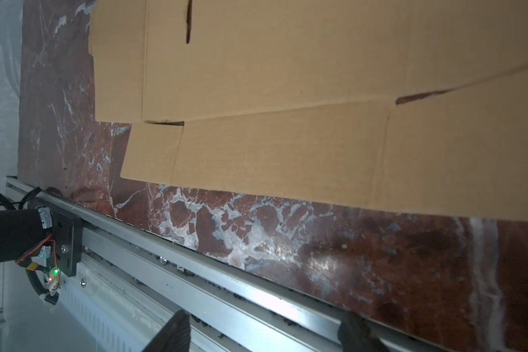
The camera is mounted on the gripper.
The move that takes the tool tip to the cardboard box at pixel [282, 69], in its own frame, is 10 mm right, 87 mm up and 87 mm forward.
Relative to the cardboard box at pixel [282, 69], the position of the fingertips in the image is lower.
